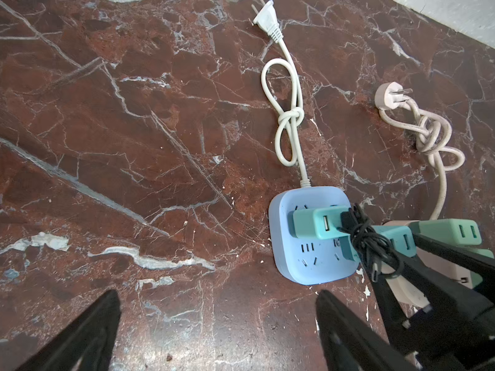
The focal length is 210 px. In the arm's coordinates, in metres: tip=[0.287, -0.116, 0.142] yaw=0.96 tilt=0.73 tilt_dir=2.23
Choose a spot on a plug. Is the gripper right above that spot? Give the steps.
Plug: pixel (390, 97)
Where the gripper would land: (184, 265)
Gap right in the picture ~ 0.290 m
Gap up in the picture ~ 0.210 m
Picture right, in the arm's axes = (cos(yaw), sin(yaw)) = (cos(0.96), sin(0.96)) = (0.574, 0.819)
Picture up, in the arm's axes = (-sin(yaw), cos(yaw)) = (-0.819, 0.574)
Move = gap right * picture right + gap up * picture up = 0.290 * (0.574, 0.819) + 0.210 * (-0.819, 0.574) = (-0.006, 0.358) m
New position = tip + move = (0.287, -0.116) + (-0.006, 0.358) = (0.281, 0.242) m
Distance to move = sqrt((-0.006)**2 + 0.358**2) = 0.358 m
Lined up (within 0.02 m)? 0.358 >= 0.02, so no
